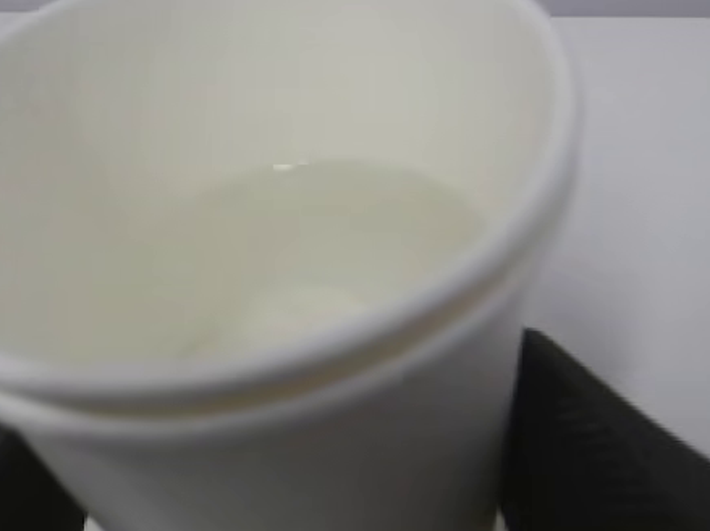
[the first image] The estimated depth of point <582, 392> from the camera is 9.7 cm.
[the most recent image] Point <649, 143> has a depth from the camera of 20.8 cm.
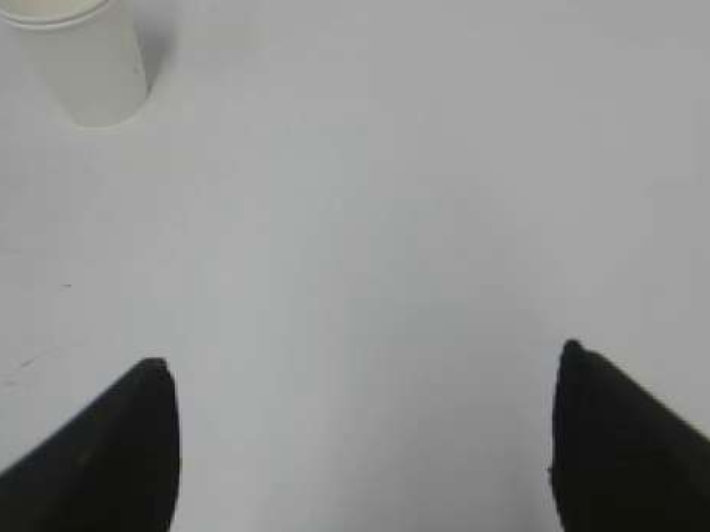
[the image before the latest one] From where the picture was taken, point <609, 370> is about 16.0 cm away.
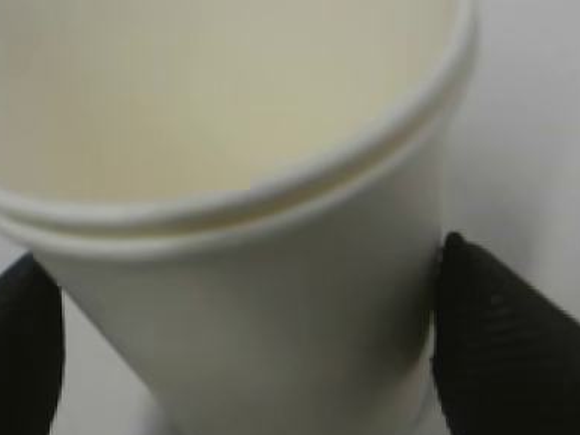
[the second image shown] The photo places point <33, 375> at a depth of 37.6 cm.
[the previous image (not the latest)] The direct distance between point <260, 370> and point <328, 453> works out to 5.4 cm.
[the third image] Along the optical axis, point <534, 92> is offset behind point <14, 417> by 10.3 cm.
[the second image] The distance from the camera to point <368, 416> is 35.6 cm.
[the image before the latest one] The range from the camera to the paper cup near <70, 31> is 40.0 cm.
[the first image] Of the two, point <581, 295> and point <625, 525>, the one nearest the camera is point <625, 525>.
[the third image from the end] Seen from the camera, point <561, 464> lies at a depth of 10.0 cm.
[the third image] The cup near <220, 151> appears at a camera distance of 13.4 cm.
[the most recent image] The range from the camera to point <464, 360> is 11.1 cm.
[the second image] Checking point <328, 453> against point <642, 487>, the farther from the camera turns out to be point <328, 453>.
